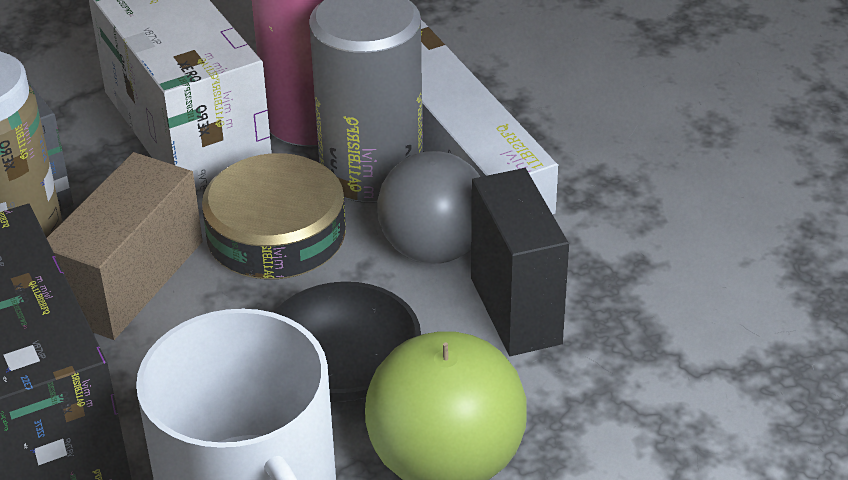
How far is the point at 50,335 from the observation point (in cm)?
78.2

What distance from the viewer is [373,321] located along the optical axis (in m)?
0.91

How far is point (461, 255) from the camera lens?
0.94m

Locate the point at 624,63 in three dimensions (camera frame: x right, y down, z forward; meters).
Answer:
(0.140, -0.123, 1.108)

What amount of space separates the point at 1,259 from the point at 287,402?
0.17 m

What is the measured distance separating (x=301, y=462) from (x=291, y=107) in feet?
1.07

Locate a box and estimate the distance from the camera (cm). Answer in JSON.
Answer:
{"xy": [518, 261], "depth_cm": 84.9}

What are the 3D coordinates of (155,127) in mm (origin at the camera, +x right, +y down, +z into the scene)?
(-169, -71, 999)

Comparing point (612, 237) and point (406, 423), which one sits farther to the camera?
point (612, 237)

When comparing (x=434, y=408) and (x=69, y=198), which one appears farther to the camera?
(x=69, y=198)

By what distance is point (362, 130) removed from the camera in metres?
0.96

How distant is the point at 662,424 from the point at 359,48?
27.4 centimetres

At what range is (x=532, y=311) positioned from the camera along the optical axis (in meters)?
0.88

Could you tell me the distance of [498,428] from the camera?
30.83 inches

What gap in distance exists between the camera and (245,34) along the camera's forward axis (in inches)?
44.91

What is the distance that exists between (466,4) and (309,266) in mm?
309

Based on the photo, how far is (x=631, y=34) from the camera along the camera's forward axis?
3.723 ft

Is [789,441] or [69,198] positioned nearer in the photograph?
[789,441]
